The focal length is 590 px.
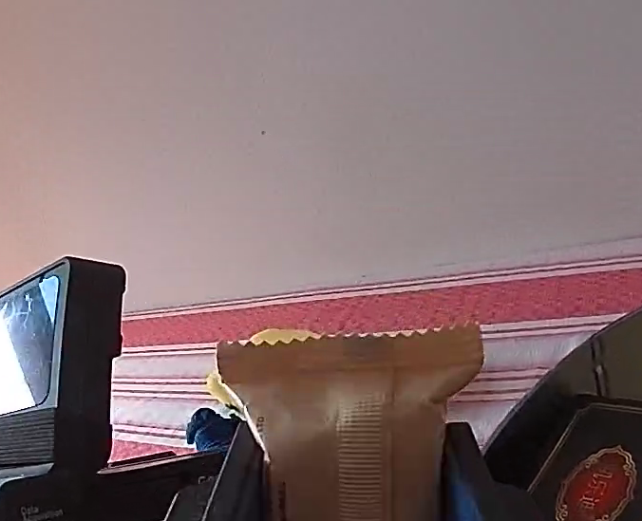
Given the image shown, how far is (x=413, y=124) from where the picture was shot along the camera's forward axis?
0.440m

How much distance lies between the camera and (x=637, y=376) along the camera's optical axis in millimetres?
230

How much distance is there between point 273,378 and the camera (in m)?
0.109

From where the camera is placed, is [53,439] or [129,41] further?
[129,41]

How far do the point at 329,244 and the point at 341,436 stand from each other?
16.15 inches

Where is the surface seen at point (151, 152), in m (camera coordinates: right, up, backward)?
(-0.157, 0.101, -0.526)

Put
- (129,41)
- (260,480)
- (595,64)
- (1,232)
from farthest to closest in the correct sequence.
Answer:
1. (1,232)
2. (129,41)
3. (595,64)
4. (260,480)

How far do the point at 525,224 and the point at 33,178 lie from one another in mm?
503

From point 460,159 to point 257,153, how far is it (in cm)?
16.9

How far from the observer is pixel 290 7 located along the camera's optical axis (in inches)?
16.74

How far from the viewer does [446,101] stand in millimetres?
425

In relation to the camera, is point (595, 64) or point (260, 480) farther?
point (595, 64)

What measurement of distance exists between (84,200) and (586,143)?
478 millimetres

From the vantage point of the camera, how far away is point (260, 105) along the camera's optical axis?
47.1 cm

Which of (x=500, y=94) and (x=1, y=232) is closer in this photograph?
(x=500, y=94)

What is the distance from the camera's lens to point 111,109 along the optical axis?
519 mm

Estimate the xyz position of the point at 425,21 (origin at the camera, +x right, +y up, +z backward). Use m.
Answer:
(0.075, 0.175, -0.401)

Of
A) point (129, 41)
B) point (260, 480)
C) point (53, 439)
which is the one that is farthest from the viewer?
point (129, 41)

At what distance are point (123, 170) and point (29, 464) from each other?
438 millimetres

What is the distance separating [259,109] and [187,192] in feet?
0.369

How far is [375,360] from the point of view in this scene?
0.108m

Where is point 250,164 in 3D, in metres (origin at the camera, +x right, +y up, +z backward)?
(-0.061, 0.082, -0.500)

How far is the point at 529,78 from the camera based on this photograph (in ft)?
1.305
